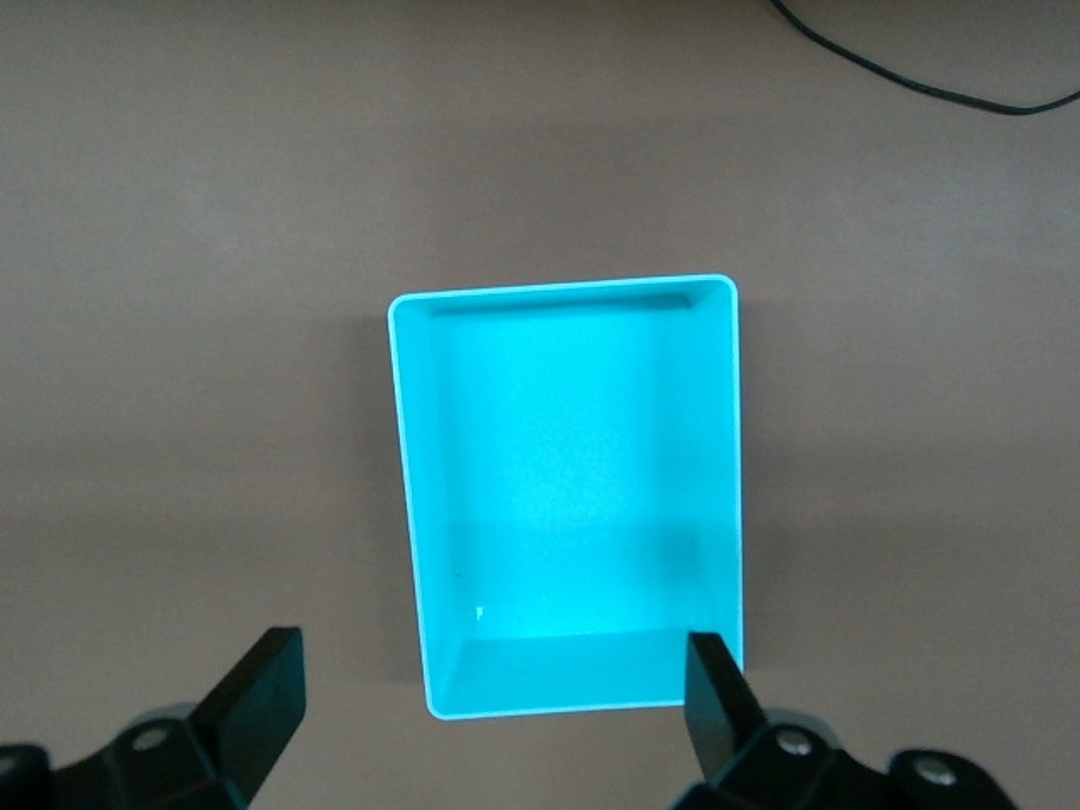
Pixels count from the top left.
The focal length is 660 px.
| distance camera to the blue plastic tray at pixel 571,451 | 22.2 inches |
